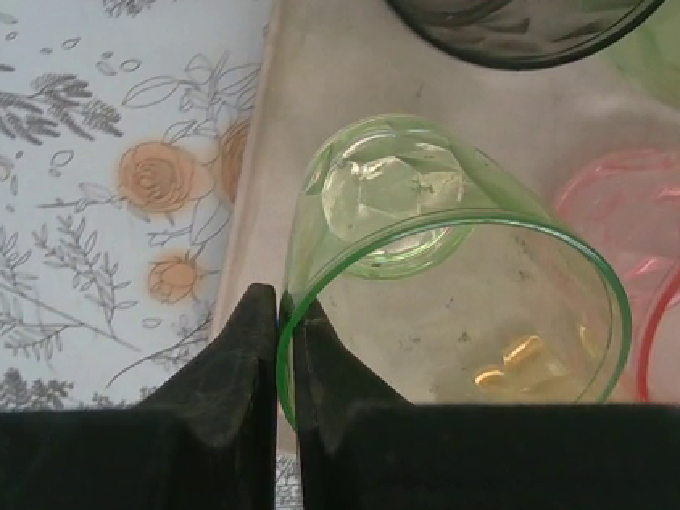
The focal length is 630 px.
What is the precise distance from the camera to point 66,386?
9.78 inches

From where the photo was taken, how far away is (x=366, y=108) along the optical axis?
21.6 cm

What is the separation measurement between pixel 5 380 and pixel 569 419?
260 millimetres

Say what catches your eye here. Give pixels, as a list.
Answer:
- green glass (447, 271)

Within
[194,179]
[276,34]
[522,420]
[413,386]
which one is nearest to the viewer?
[522,420]

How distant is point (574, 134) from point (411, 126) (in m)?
0.060

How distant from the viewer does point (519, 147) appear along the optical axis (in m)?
0.224

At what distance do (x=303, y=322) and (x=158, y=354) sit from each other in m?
0.145

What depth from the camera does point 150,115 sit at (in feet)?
0.702

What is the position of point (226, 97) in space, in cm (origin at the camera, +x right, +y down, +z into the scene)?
(-4.0, -5.5, 21.4)

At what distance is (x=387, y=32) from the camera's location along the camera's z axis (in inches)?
8.17

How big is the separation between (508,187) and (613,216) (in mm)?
44

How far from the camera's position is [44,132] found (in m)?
0.213

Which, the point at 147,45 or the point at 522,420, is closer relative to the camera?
the point at 522,420

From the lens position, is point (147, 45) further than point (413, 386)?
No

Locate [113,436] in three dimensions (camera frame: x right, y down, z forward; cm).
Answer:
(-1.2, 1.0, 3.3)

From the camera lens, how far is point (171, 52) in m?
0.207

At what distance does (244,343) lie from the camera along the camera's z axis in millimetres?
106
